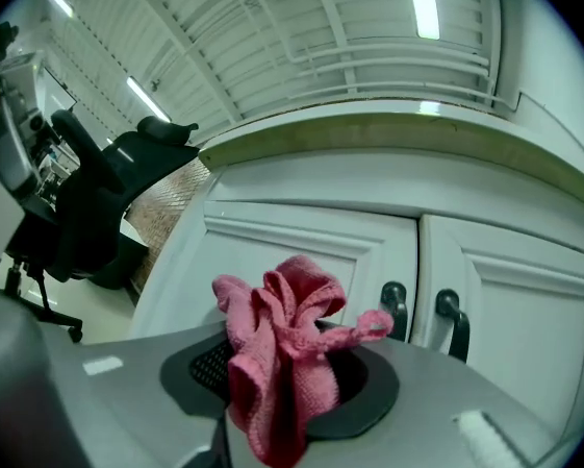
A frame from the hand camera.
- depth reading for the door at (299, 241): 6 in
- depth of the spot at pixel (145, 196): 93 in
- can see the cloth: Yes
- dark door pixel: Not visible
